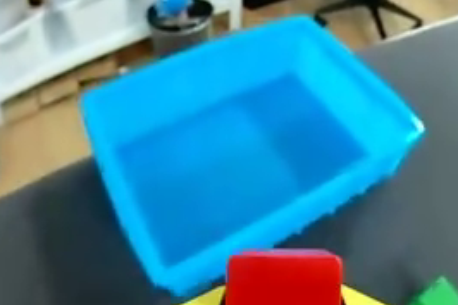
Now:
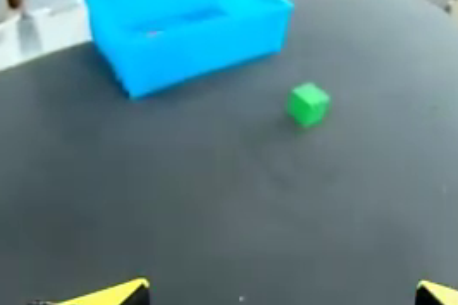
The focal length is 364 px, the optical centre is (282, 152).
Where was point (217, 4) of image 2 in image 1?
[296, 72]
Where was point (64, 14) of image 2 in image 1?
[99, 5]
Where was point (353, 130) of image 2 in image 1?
out of view
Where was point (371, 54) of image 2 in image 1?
out of view
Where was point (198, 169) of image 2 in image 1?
out of view
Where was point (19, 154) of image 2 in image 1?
out of view
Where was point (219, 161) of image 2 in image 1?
out of view
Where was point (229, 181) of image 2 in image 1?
out of view
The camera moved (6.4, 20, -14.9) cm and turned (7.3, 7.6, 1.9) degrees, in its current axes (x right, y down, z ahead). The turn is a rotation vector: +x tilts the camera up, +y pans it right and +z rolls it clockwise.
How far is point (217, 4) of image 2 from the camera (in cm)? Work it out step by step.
In image 1: (296, 72)
Lens distortion: too large to triangulate
Depth by eye ≈ 54.2 cm
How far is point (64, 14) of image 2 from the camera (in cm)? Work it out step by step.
In image 1: (99, 5)
Lens distortion: too large to triangulate
Depth by eye ≈ 121.0 cm
